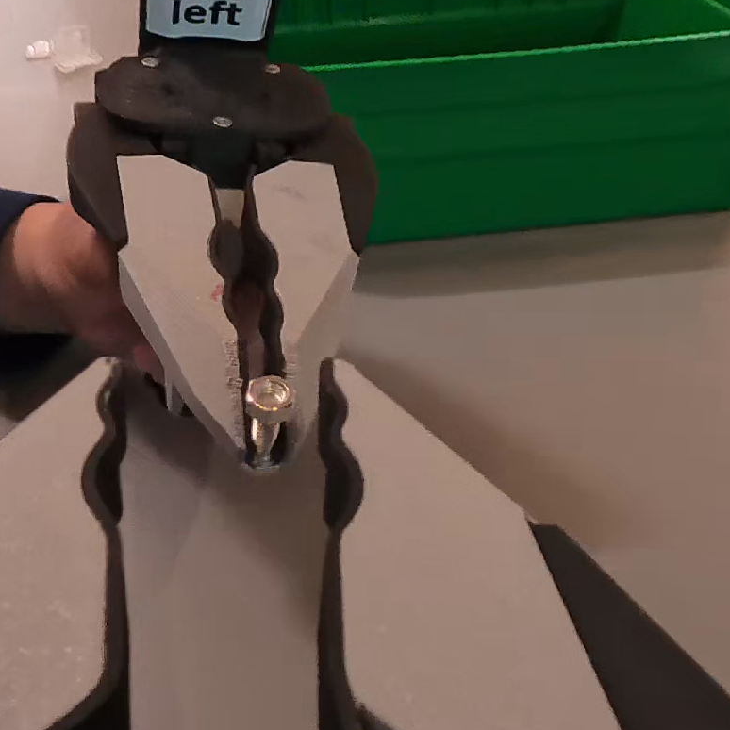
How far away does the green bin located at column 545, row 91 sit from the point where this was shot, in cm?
39.4 centimetres
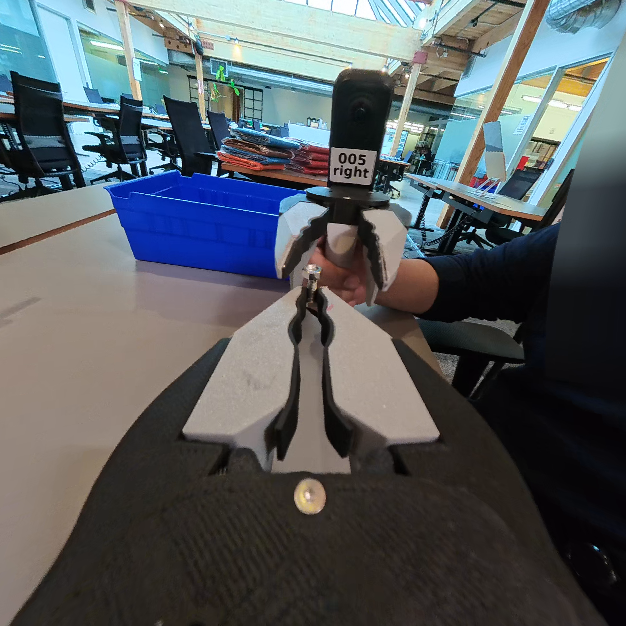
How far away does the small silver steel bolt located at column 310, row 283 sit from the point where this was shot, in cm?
13.5 centimetres
